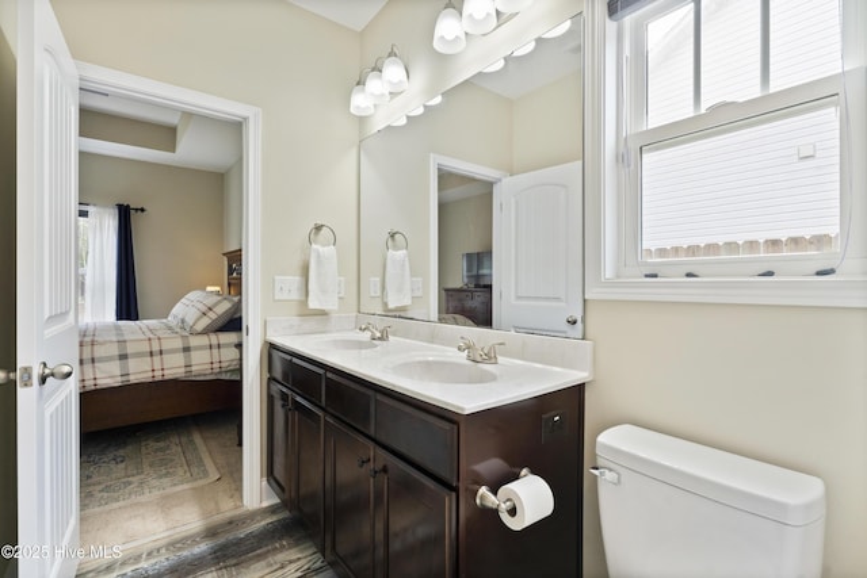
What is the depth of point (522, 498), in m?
0.93
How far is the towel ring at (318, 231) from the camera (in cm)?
224.9
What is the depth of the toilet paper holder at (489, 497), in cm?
96.6
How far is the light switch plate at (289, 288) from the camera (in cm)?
216.6
